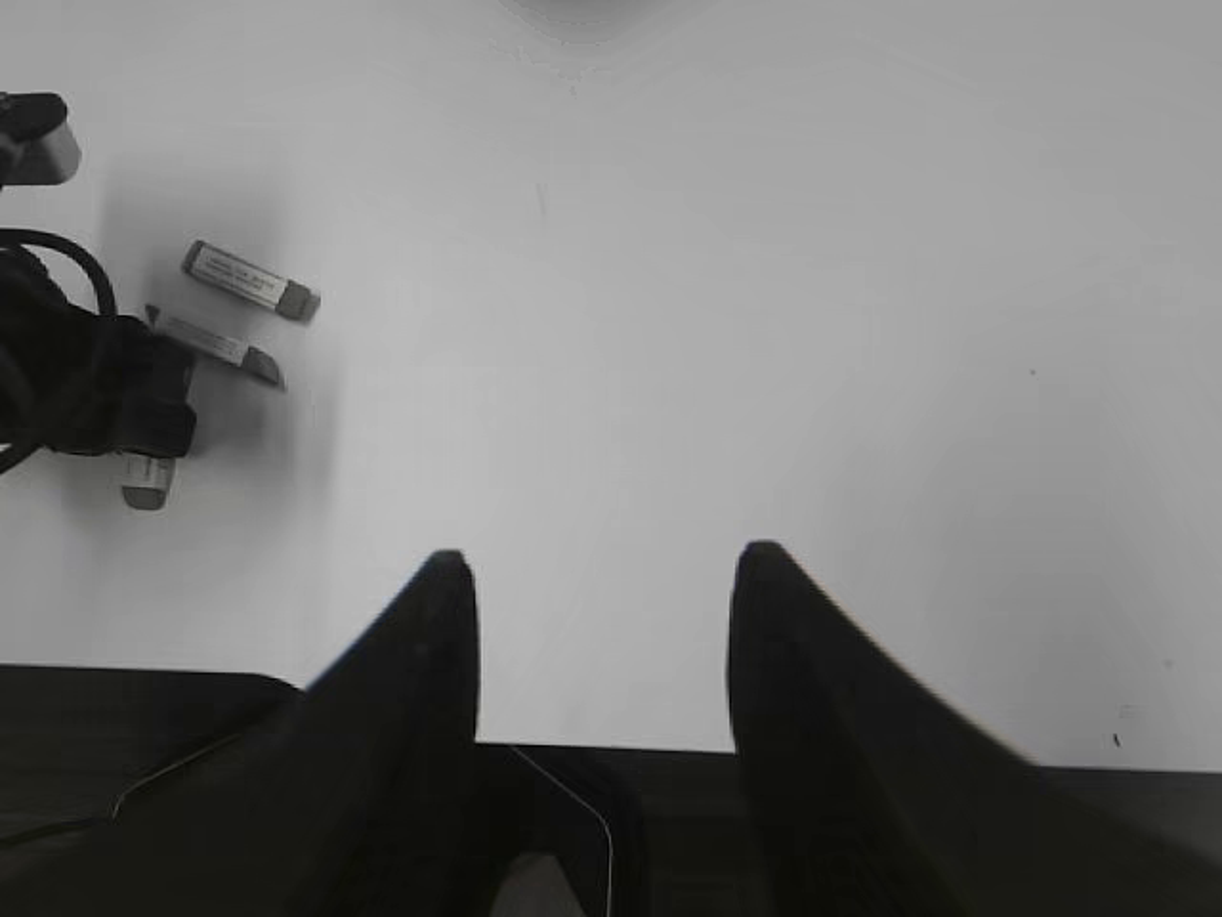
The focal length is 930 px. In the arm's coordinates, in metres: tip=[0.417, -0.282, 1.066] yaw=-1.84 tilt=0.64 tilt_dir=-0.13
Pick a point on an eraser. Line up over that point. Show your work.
Eraser: at (205, 262)
Going straight down, the gripper lands at: (661, 619)
Gap right in the picture ≈ -0.201 m
Gap up in the picture ≈ 0.160 m
Picture right, in the arm's axes = (cos(yaw), sin(yaw)) = (cos(-1.84), sin(-1.84)) = (-0.266, -0.964)
Picture up, in the arm's axes = (-sin(yaw), cos(yaw)) = (0.964, -0.266)
Move = gap right × picture right + gap up × picture up = -0.201 × (-0.266, -0.964) + 0.160 × (0.964, -0.266) = (0.208, 0.151) m
Target = tip + move = (0.417, -0.282) + (0.208, 0.151) = (0.625, -0.131) m
Length of the move = √(0.208² + 0.151²) = 0.257 m
Lined up before moving (within 0.02 m)? 0.257 ≥ 0.02, so no
